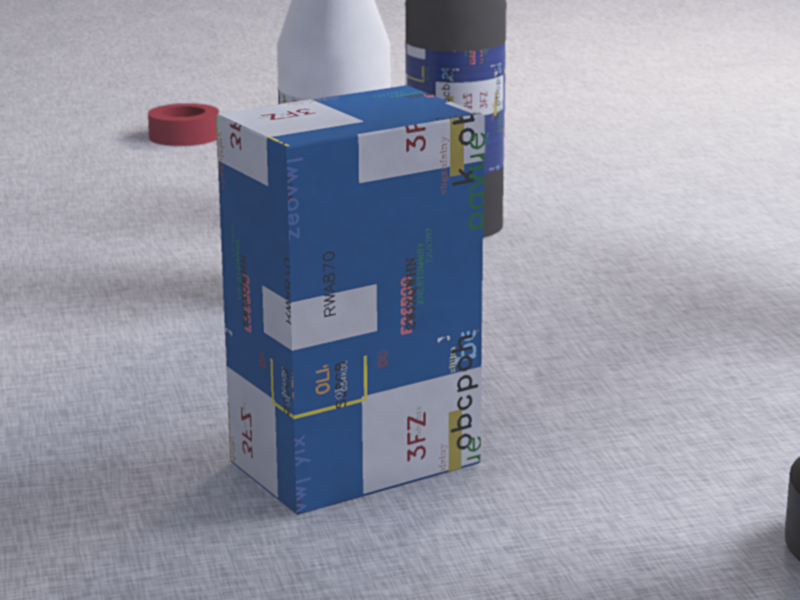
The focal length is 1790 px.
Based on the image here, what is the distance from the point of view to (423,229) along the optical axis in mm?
729

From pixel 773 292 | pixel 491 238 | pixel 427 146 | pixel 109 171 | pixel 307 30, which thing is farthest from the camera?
pixel 109 171

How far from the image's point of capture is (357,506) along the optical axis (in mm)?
746

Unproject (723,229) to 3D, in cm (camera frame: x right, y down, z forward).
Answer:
(19.7, -4.3, 108.9)

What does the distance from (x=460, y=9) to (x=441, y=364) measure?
1.086 ft

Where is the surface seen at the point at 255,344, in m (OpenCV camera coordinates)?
(-0.060, 0.018, 0.740)

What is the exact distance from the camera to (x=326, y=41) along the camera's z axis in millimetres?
917

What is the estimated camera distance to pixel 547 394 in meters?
0.855

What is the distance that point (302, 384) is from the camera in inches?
28.33

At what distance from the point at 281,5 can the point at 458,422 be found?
1049 mm

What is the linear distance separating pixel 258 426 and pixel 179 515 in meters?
0.050

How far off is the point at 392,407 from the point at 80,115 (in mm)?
678

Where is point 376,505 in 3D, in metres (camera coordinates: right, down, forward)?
(-0.010, 0.086, 0.747)

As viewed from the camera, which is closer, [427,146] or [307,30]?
[427,146]

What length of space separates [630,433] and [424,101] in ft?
0.603

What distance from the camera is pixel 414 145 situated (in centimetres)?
71.4

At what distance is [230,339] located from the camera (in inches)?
29.94

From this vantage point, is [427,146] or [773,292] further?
[773,292]

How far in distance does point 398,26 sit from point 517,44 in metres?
0.132

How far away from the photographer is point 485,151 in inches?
41.63

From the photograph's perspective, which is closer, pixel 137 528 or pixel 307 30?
pixel 137 528

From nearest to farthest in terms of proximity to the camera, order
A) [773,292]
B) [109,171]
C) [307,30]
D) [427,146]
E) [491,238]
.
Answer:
[427,146], [307,30], [773,292], [491,238], [109,171]

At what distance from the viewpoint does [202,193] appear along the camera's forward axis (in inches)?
45.85
